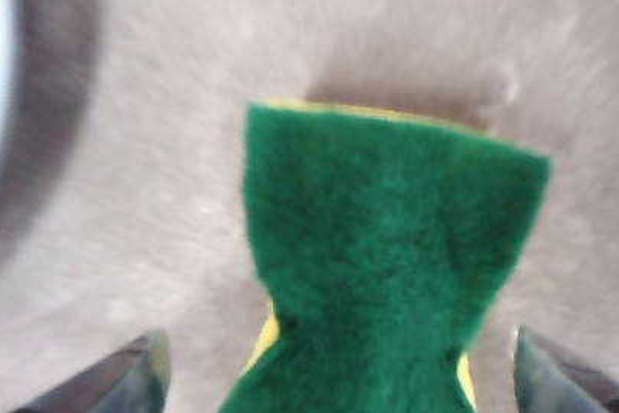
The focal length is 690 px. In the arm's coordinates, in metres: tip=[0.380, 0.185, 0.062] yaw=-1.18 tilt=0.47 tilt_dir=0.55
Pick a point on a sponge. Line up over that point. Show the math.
Sponge: at (389, 221)
Going straight down, the gripper lands at: (348, 337)
Gap right in the picture ≈ 0.009 m
Gap up in the picture ≈ 0.025 m
Picture right, in the arm's axes = (cos(yaw), sin(yaw)) = (cos(-1.18), sin(-1.18)) = (0.381, -0.925)
Picture up, in the arm's axes = (-sin(yaw), cos(yaw)) = (0.925, 0.381)
Move = gap right × picture right + gap up × picture up = 0.009 × (0.381, -0.925) + 0.025 × (0.925, 0.381) = (0.027, 0.001) m
Goal = tip + move = (0.380, 0.185) + (0.027, 0.001) = (0.407, 0.186) m
Distance to move = √(0.027² + 0.001²) = 0.027 m
Lined up before moving (within 0.02 m)? 0.027 ≥ 0.02, so no
